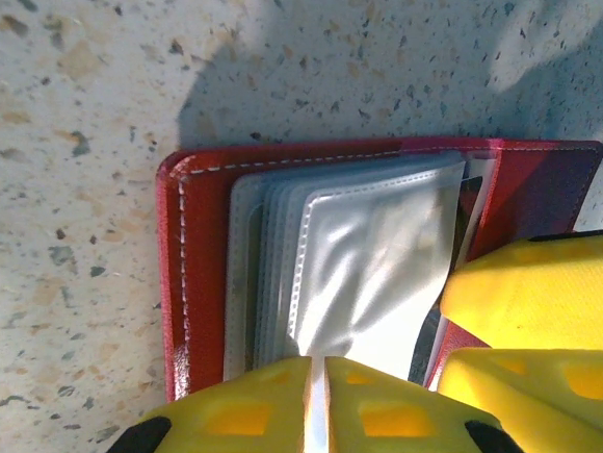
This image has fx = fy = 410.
**Question:** How much distance separates the camera from the worktop at (103, 72)? Answer in inches.
**Answer:** 2.3

**Question:** Tell me if the open holder at (202, 187) is beyond 6 inches from the camera. Answer yes or no.
**Answer:** no

**Question:** Taking pixel (305, 261) as the closer one, how much farther is pixel (525, 39)? Answer in inches.
**Answer:** 1.5

**Question:** What distance is there between the worktop at (103, 72) and the open holder at (202, 187)? Answer in inches.
**Answer:** 0.9

**Question:** Any idea how far pixel (592, 111) is from pixel (305, 261)? Answer in inches.
**Answer:** 6.3

**Question:** Next, the distance between pixel (50, 307) and pixel (525, 39). Answer in inches.
**Answer:** 5.4

**Question:** From the camera, how far is pixel (592, 111)? Answer in inches.
**Answer:** 6.5

**Question:** How far back from the lens is pixel (50, 307)? Answer in inches.
**Answer:** 2.6

